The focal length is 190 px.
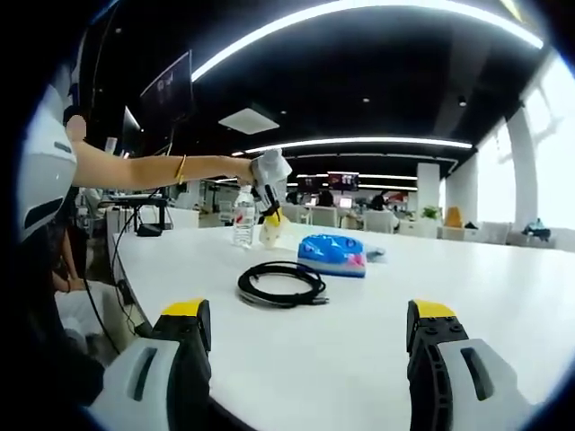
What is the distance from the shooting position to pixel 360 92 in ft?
8.19

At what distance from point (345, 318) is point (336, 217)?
2.85 m

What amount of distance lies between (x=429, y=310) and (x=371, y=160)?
5.36 meters

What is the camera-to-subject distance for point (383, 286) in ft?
0.96

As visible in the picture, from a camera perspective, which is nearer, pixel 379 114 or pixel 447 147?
pixel 379 114

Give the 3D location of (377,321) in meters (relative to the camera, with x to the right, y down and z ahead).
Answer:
(0.087, 0.121, 0.184)

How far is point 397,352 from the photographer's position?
12.5cm

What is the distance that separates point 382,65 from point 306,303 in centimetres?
284.3

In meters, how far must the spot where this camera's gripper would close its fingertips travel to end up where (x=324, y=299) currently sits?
0.12

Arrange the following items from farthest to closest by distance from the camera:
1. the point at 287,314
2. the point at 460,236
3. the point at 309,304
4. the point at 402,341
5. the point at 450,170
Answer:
the point at 450,170 → the point at 460,236 → the point at 309,304 → the point at 287,314 → the point at 402,341

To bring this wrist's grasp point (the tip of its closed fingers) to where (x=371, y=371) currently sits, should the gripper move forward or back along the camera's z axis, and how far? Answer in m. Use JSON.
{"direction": "back", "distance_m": 0.021}

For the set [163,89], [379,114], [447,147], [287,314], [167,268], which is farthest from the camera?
[447,147]

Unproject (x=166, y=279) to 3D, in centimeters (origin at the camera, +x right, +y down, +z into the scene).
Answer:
(-21.2, 9.8, 23.2)

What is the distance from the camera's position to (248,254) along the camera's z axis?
1.509ft

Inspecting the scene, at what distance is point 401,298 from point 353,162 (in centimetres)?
518.0

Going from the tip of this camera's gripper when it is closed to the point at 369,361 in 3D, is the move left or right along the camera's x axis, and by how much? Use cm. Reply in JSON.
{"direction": "right", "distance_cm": 4.6}

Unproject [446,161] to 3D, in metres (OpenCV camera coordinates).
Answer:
(3.924, -1.525, 3.910)

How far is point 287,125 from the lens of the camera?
155.40 inches

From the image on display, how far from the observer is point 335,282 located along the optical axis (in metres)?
0.32

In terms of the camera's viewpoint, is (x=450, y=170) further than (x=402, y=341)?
Yes

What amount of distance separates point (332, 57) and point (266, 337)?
277.7 cm

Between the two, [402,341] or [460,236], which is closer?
[402,341]

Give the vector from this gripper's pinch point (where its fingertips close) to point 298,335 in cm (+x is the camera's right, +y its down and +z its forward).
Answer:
(-1.5, 6.0, 3.4)

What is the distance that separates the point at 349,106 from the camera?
296.8 centimetres

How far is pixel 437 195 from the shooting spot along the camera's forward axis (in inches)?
162.97

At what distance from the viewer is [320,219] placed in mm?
3044

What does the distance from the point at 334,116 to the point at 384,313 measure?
12.723 feet
